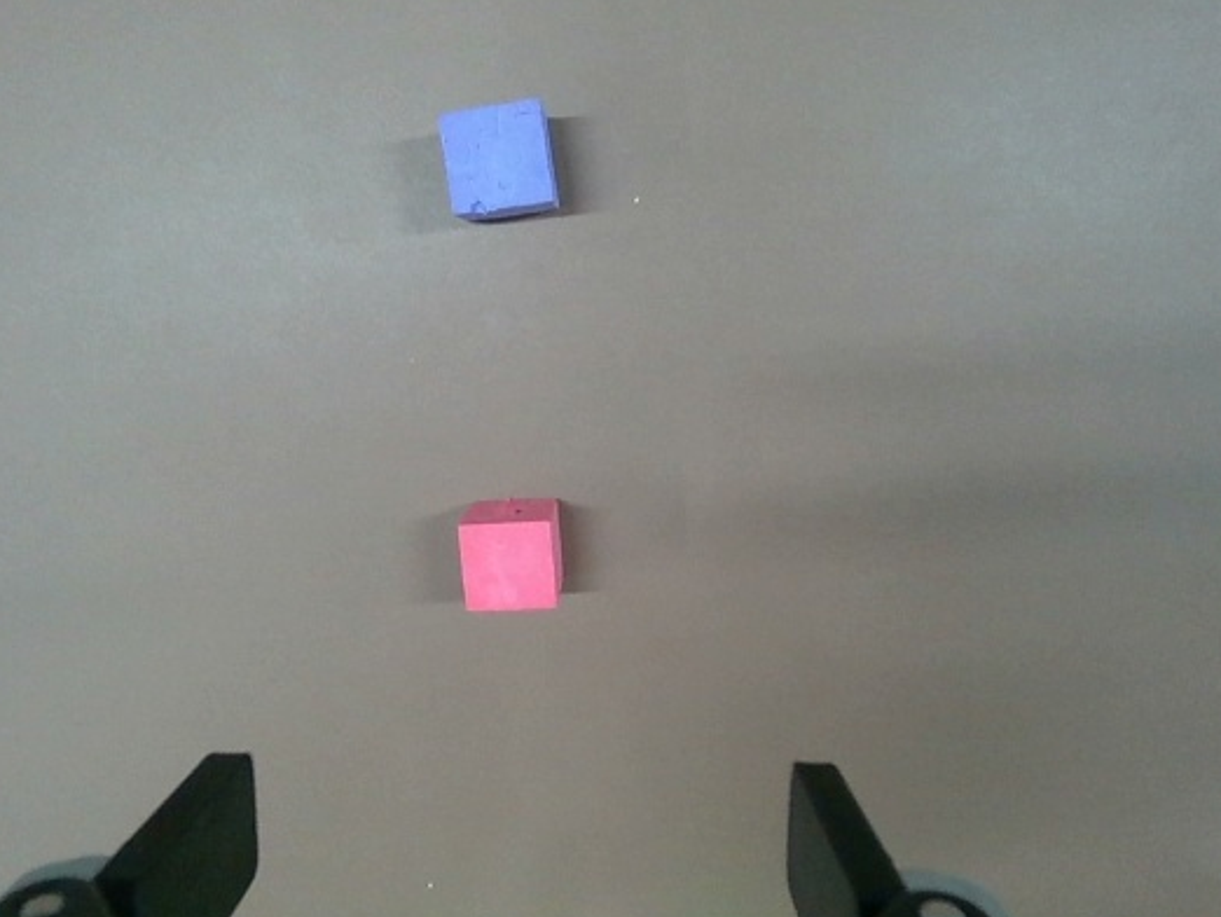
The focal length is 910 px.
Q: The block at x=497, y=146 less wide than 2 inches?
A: no
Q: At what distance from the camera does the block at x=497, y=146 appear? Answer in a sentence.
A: I'd say 21 inches.
